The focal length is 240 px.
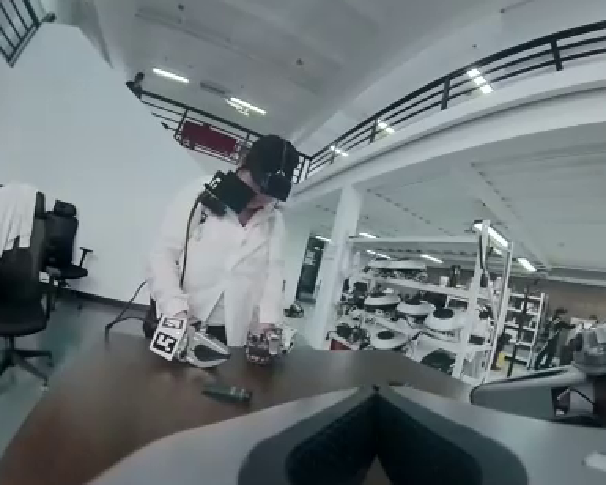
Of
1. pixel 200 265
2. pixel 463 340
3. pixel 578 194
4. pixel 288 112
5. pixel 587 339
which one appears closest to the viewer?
pixel 587 339

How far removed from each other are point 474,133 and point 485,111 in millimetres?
203

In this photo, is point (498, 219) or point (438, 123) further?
point (498, 219)

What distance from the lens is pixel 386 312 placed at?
222.9cm

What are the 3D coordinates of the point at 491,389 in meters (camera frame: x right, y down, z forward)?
(0.153, 0.126, 0.135)

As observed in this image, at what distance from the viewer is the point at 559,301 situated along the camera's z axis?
3240 mm

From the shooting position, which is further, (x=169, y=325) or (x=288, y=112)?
(x=288, y=112)

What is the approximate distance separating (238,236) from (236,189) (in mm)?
161

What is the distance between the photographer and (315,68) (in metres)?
5.075

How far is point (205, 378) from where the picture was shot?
1.742 ft

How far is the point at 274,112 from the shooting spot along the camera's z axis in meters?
7.386

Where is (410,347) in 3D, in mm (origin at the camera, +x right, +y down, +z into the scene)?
(1004, 1026, 2002)

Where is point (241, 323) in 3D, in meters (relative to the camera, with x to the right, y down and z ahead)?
(-0.217, 0.270, 0.805)

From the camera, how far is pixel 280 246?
3.137 ft

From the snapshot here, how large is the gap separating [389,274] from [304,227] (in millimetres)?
4408

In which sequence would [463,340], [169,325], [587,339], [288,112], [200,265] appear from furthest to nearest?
[288,112] → [463,340] → [200,265] → [169,325] → [587,339]

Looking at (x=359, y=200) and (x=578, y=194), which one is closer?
(x=578, y=194)

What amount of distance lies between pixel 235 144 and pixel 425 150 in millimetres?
4245

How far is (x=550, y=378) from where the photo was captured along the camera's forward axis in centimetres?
10.2

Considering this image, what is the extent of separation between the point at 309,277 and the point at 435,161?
200.06 inches

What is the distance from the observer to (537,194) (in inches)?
76.88

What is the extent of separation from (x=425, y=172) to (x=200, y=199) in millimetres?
2289

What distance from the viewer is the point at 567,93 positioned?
2.754 feet
